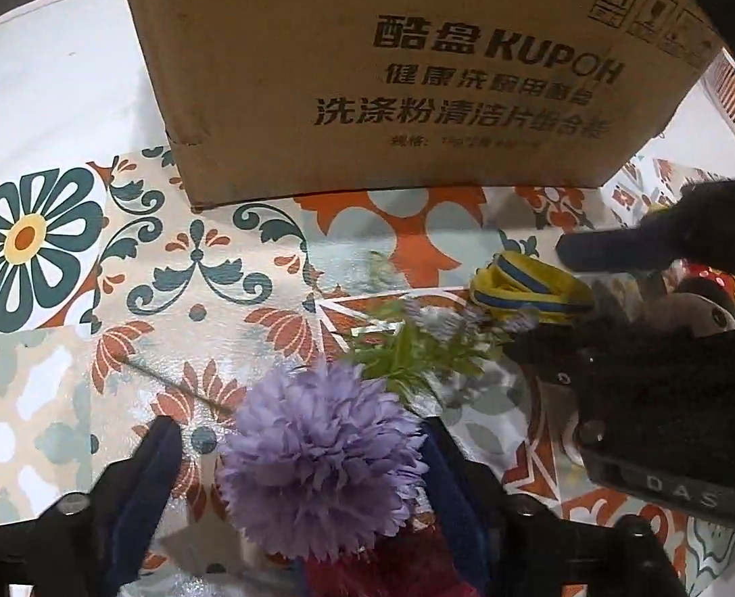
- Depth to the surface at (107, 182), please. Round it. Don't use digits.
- seventeen centimetres
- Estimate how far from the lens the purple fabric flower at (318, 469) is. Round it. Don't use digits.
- nine centimetres
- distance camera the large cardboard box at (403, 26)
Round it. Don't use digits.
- ten centimetres
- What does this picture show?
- A gripper reaches towards a purple artificial flower on a colourful patterned tablecloth, with a cardboard box behind it and other small items to the right.
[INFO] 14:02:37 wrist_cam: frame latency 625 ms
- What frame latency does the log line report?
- 625 ms
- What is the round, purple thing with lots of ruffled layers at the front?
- An artificial flower
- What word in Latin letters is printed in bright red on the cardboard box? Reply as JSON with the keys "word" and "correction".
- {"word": "KUPOH", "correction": "The printing is black or dark, not bright red."}
